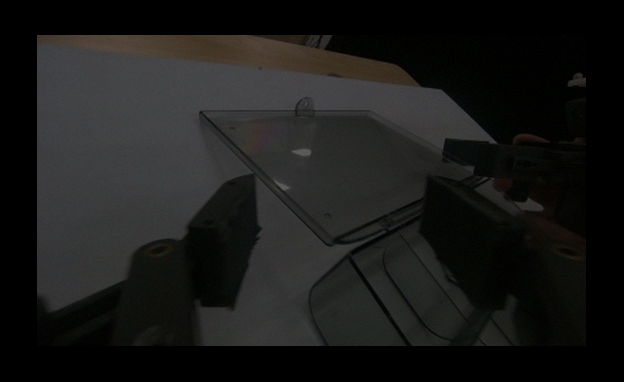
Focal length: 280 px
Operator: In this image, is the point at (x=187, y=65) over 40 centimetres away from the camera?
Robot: no
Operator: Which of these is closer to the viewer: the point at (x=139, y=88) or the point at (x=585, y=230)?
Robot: the point at (x=139, y=88)
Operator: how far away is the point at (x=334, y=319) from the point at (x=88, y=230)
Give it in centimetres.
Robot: ~10.6 centimetres
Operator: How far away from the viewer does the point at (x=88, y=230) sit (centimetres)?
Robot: ~11.1 centimetres
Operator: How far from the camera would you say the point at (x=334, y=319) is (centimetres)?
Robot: ~11.7 centimetres
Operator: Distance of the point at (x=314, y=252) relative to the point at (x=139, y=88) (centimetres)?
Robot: ~14.5 centimetres
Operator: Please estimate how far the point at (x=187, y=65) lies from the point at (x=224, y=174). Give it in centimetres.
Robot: ~10.5 centimetres
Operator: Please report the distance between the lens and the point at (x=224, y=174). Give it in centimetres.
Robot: ~16.1 centimetres
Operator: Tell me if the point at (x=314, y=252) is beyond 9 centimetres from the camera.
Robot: yes
